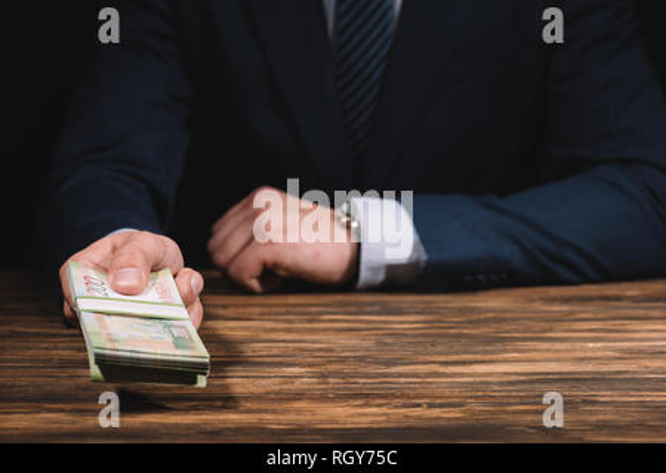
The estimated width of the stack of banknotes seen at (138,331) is 0.078m.
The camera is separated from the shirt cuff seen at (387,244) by 1.013m.
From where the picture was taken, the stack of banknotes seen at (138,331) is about 0.718m away.
